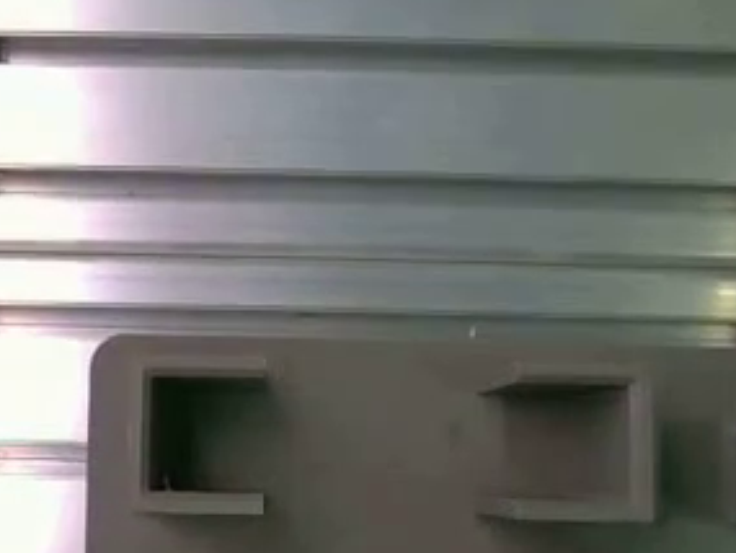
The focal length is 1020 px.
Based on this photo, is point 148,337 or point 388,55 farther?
point 388,55

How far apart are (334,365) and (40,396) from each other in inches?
3.32

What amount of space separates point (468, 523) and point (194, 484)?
76 millimetres

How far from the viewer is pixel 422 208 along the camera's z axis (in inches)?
12.06

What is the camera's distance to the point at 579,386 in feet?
0.859

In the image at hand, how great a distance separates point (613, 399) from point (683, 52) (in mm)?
116

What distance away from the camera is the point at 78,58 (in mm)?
302

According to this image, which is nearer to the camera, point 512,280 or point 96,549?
point 96,549

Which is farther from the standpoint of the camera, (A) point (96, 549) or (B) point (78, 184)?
(B) point (78, 184)

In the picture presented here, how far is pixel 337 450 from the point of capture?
28.3 cm

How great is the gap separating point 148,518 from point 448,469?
84 mm

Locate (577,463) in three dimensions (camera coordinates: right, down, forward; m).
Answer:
(0.056, 0.051, 0.284)

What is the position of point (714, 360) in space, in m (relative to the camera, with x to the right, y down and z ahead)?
(0.096, 0.024, 0.304)

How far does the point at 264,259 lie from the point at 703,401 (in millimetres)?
129

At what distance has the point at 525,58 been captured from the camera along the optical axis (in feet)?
1.044

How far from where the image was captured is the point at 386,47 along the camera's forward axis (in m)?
0.313

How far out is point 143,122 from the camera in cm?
29.8

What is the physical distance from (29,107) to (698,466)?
216 millimetres

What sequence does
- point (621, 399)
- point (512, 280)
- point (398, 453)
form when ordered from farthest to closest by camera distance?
point (512, 280), point (398, 453), point (621, 399)

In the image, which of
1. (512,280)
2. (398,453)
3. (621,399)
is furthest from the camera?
(512,280)

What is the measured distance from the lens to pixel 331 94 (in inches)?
12.11

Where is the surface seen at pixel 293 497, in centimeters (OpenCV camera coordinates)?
(-2.1, 6.1, 27.9)

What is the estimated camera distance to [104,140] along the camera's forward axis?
0.970ft
